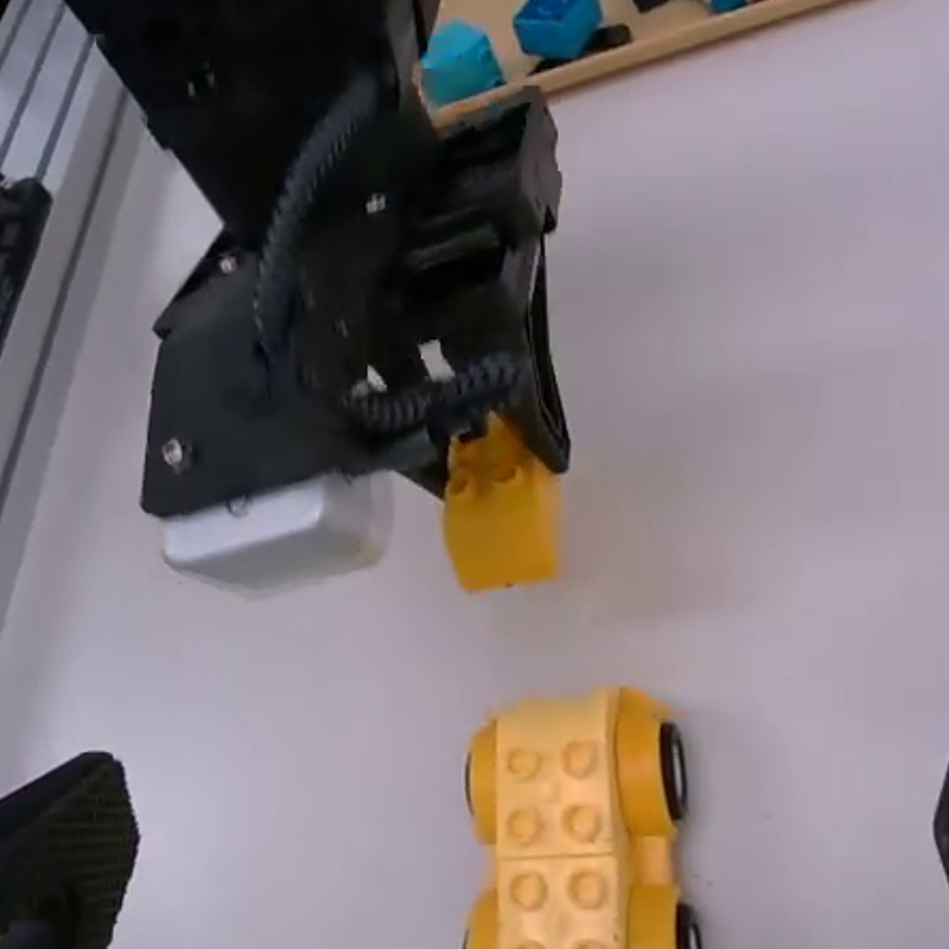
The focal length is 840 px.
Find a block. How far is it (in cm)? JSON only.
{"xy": [558, 20], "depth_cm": 40.3}
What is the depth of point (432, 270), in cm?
19.4
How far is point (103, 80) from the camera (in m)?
0.538
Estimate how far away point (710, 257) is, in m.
0.339
